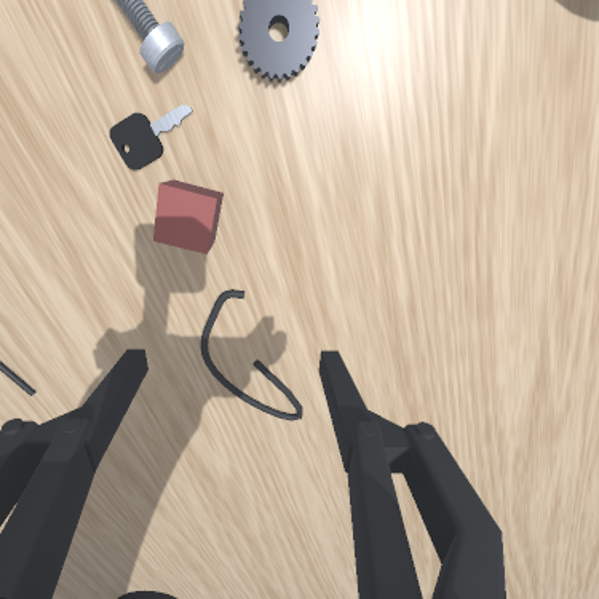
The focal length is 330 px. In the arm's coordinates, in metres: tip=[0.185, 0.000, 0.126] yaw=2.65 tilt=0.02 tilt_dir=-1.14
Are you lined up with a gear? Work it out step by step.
Gear: at (286, 11)
Spot straight below the gripper: (246, 280)
Error right in the picture ≈ 0.018 m
Error up in the picture ≈ 0.124 m
Picture right, in the arm's axes = (cos(yaw), sin(yaw)) = (cos(2.65), sin(2.65)) = (-0.882, 0.472)
Picture up, in the arm's axes = (-sin(yaw), cos(yaw)) = (-0.472, -0.882)
Move = error right · picture right + error up · picture up = 0.018 · (-0.882, 0.472) + 0.124 · (-0.472, -0.882) = (-0.074, -0.101) m
Goal = tip + move = (0.185, 0.000) + (-0.074, -0.101) = (0.111, -0.101) m
Distance to move = √((-0.074)² + (-0.101)²) = 0.125 m
Lined up (within 0.02 m)? 0.125 ≥ 0.02, so no
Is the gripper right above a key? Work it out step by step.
Key: at (144, 136)
Spot straight below the gripper: (246, 280)
Error right in the picture ≈ -0.051 m
Error up in the picture ≈ 0.077 m
Picture right, in the arm's axes = (cos(yaw), sin(yaw)) = (cos(2.65), sin(2.65)) = (-0.882, 0.472)
Picture up, in the arm's axes = (-sin(yaw), cos(yaw)) = (-0.472, -0.882)
Move = error right · picture right + error up · picture up = -0.051 · (-0.882, 0.472) + 0.077 · (-0.472, -0.882) = (0.009, -0.092) m
Goal = tip + move = (0.185, 0.000) + (0.009, -0.092) = (0.194, -0.092) m
Distance to move = √(0.009² + (-0.092)²) = 0.092 m
Lined up (within 0.02 m)? 0.092 ≥ 0.02, so no
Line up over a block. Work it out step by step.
Block: at (187, 216)
Spot straight below the gripper: (246, 280)
Error right in the picture ≈ -0.027 m
Error up in the picture ≈ 0.042 m
Picture right, in the arm's axes = (cos(yaw), sin(yaw)) = (cos(2.65), sin(2.65)) = (-0.882, 0.472)
Picture up, in the arm's axes = (-sin(yaw), cos(yaw)) = (-0.472, -0.882)
Move = error right · picture right + error up · picture up = -0.027 · (-0.882, 0.472) + 0.042 · (-0.472, -0.882) = (0.004, -0.050) m
Goal = tip + move = (0.185, 0.000) + (0.004, -0.050) = (0.189, -0.050) m
Distance to move = √(0.004² + (-0.050)²) = 0.050 m
Already lined up (within 0.02 m)? 0.050 ≥ 0.02, so no
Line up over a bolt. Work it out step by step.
Bolt: at (157, 39)
Spot straight below the gripper: (246, 280)
Error right in the picture ≈ -0.035 m
Error up in the picture ≈ 0.113 m
Picture right, in the arm's axes = (cos(yaw), sin(yaw)) = (cos(2.65), sin(2.65)) = (-0.882, 0.472)
Picture up, in the arm's axes = (-sin(yaw), cos(yaw)) = (-0.472, -0.882)
Move = error right · picture right + error up · picture up = -0.035 · (-0.882, 0.472) + 0.113 · (-0.472, -0.882) = (-0.022, -0.116) m
Goal = tip + move = (0.185, 0.000) + (-0.022, -0.116) = (0.163, -0.116) m
Distance to move = √((-0.022)² + (-0.116)²) = 0.118 m
Already lined up (within 0.02 m)? 0.118 ≥ 0.02, so no
